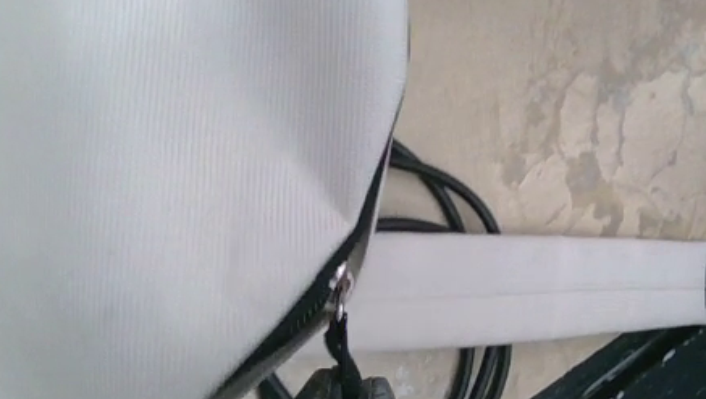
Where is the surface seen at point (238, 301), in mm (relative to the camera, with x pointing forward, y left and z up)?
(156, 26, -23)

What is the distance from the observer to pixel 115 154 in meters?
0.156

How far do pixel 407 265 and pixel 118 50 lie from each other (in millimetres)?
152

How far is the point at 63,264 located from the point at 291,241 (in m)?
0.052

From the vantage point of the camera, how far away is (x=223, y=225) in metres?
0.157

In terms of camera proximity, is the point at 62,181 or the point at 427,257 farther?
the point at 427,257

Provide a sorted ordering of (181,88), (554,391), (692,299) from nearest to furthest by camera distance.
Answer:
(181,88) < (554,391) < (692,299)

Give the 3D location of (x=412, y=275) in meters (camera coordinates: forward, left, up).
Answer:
(0.277, -0.024, -0.031)

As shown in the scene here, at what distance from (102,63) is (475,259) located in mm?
179

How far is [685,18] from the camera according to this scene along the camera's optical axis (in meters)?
0.384

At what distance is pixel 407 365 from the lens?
29.0 centimetres

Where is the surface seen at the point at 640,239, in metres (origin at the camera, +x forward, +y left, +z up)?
(0.349, -0.147, -0.021)

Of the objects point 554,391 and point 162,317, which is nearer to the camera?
point 162,317

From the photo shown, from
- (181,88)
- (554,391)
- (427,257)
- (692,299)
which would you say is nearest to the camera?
(181,88)

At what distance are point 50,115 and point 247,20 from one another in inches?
1.86

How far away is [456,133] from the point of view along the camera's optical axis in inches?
12.06

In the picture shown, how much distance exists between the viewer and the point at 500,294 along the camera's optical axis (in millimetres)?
295

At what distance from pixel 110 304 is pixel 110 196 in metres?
0.025

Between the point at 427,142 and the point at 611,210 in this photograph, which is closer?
the point at 427,142

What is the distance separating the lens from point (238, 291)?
15.6 cm

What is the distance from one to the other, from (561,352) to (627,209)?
85 millimetres

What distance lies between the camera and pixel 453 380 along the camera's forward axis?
0.301 metres

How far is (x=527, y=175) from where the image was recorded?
0.325 m
